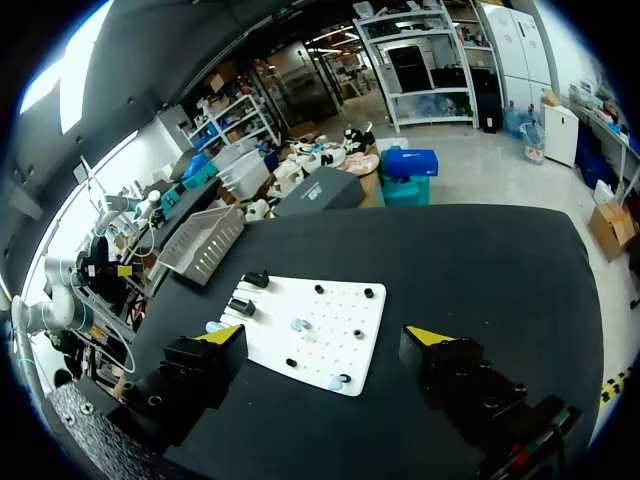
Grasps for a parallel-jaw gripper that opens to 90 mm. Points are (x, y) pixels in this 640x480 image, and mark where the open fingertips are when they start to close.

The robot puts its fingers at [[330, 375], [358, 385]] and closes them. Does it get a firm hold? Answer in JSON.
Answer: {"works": true}

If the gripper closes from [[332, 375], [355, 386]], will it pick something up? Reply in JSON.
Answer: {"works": true}

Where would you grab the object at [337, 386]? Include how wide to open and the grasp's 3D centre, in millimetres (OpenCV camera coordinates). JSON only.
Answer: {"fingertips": [[323, 381], [361, 385]], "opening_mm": 49, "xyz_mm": [20, 156, 212]}

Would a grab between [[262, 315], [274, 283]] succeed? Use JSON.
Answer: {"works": false, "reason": "slips"}

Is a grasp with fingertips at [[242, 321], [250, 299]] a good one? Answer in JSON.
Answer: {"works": true}

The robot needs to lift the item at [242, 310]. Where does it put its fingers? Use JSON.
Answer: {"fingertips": [[239, 321], [252, 298]]}

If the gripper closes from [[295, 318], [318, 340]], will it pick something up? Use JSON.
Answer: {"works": true}

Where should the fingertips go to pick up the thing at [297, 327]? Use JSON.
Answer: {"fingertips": [[285, 331], [323, 325]]}

